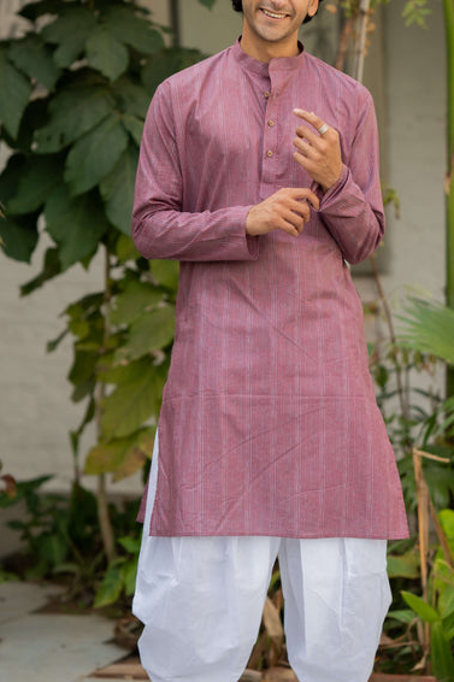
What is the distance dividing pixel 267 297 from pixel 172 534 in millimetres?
524

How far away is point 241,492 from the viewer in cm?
275

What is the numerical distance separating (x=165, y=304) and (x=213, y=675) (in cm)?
173

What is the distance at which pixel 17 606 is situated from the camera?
4.59 meters

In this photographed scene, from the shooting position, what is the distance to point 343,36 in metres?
4.08

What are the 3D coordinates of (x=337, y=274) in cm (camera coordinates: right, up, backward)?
(23, 14, -282)

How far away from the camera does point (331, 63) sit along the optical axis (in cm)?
545

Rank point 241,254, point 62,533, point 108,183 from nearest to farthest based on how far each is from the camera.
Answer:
point 241,254
point 108,183
point 62,533

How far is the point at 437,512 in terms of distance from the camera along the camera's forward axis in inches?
153

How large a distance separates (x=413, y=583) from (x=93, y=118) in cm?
170

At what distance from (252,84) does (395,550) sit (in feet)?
5.89

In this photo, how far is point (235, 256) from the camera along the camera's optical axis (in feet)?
8.83

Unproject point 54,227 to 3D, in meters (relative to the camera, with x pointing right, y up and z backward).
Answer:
(-0.51, 0.34, -3.98)

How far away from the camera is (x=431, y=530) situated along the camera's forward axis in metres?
4.07

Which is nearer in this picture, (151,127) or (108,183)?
(151,127)

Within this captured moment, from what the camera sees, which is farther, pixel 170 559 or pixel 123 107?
pixel 123 107

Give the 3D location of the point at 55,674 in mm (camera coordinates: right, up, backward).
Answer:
(-490, -955, -3871)

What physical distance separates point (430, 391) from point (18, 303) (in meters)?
2.53

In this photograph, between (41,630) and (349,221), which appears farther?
(41,630)

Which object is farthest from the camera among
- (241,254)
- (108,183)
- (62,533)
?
(62,533)

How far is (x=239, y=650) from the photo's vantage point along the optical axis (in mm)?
2796

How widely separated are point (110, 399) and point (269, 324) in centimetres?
159

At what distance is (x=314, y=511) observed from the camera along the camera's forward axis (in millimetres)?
2737
